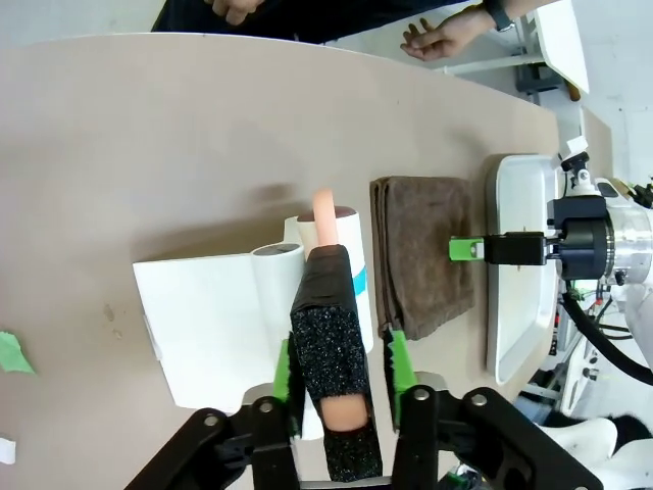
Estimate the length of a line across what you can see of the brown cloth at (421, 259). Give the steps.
Real size ≈ 16.4 cm
Edges: (420, 178), (423, 336)
Size in pixels = √((423 − 420)² + (336 − 178)²) = 158 px
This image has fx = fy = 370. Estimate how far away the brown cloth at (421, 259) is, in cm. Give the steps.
Distance = focal length × real size ÷ size in pixels = 370 × 16.4 ÷ 158 = 38.4 cm
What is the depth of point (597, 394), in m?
3.160
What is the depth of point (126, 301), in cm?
19.9
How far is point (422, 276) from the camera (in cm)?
37.5
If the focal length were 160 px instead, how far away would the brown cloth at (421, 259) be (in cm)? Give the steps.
Distance = focal length × real size ÷ size in pixels = 160 × 16.4 ÷ 158 = 16.6 cm
